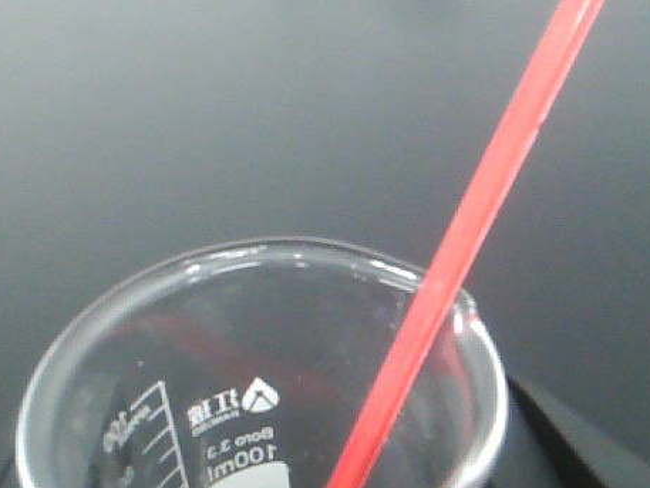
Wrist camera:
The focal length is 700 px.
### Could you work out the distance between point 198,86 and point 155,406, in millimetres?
302 millimetres

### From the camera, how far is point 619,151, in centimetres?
27.9 centimetres

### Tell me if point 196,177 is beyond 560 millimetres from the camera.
nope

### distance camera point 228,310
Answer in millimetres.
111 millimetres

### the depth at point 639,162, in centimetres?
27.0 centimetres

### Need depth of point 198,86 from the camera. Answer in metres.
0.383 metres

